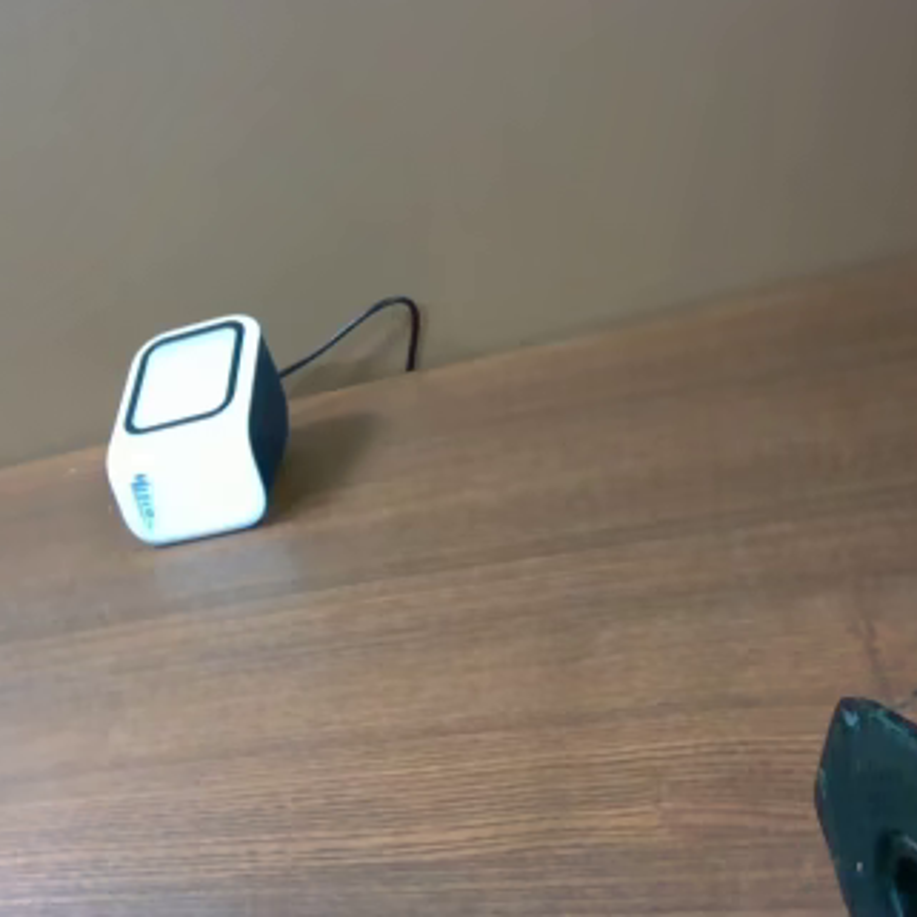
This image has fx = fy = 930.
Taken left-right from the claw, the white barcode scanner is located 3.9 in to the left.
In the pointing direction, the distance still to close between the jaws and the white barcode scanner is 15.6 in.
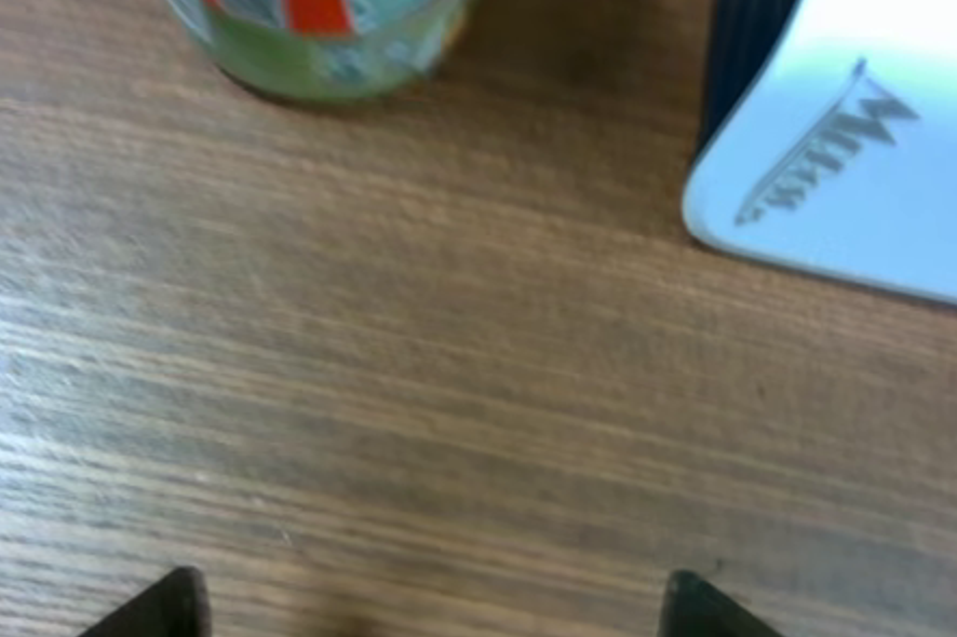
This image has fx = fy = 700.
Taken left-right from the claw, the bottle is located 0.8 in to the left.
In the pointing direction, the distance still to close between the jaws and the bottle is 2.4 in.
